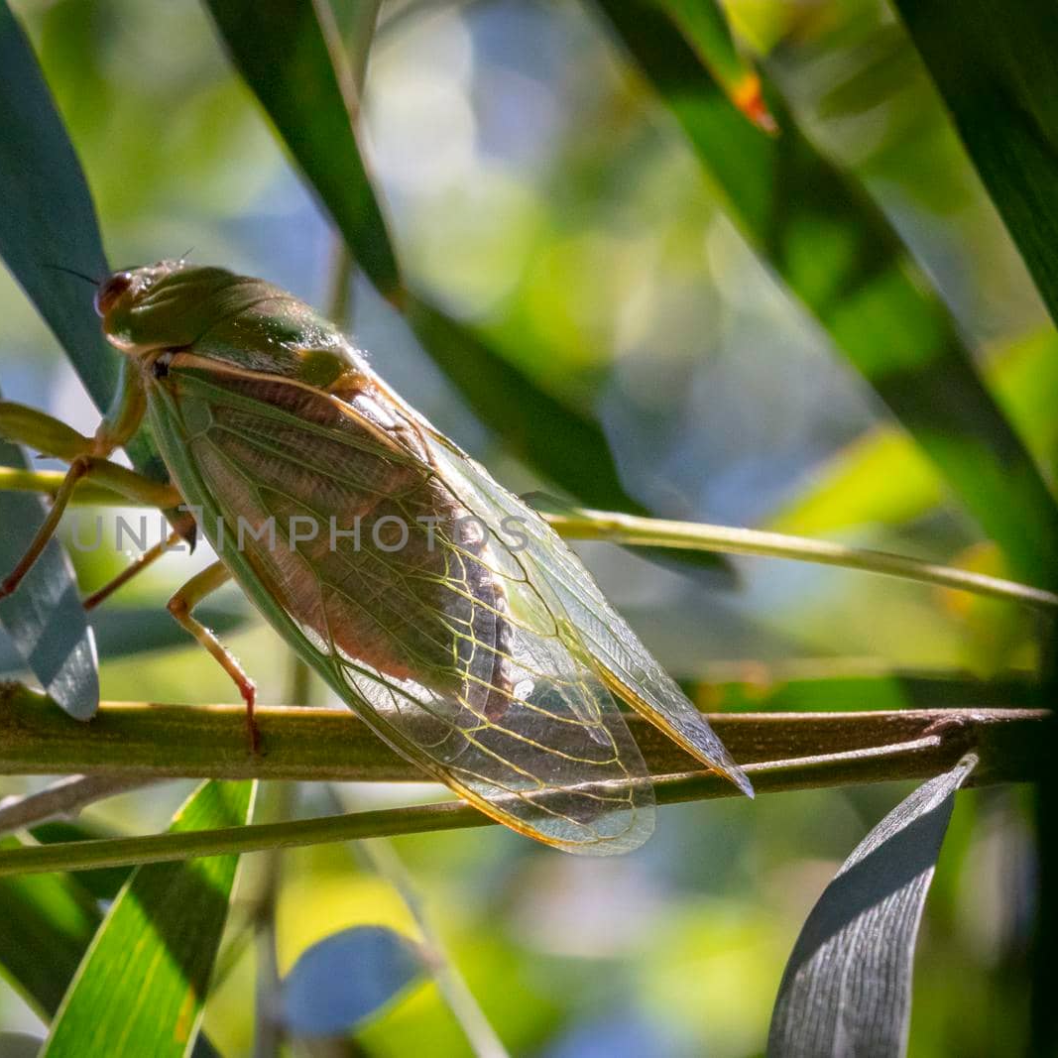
Please work out how wide the cicada at pixel x=373, y=552 is. approx. 25 millimetres
Where along the depth axis is the cicada at pixel x=373, y=552, counting from the camera? approx. 116 millimetres
Determine the length of the cicada at pixel x=373, y=552. approx. 56 millimetres
